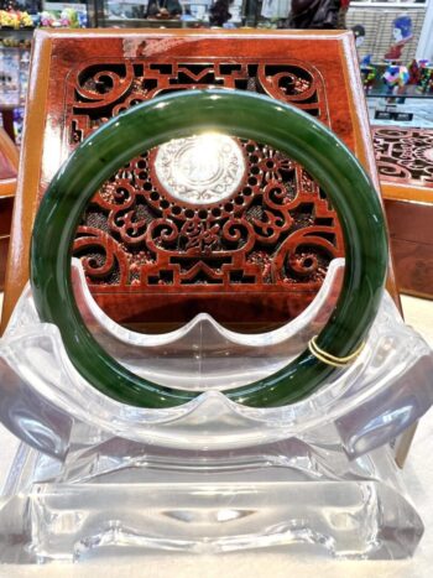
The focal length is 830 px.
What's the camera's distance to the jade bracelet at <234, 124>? Around 18.0 cm.
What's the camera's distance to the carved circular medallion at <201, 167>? Around 23.7 cm.
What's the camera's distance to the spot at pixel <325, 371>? Around 19.3 cm.
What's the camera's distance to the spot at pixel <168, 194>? Around 23.7 cm.
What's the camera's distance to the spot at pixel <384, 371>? Around 18.7 cm.
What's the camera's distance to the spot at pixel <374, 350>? Around 19.4 cm.
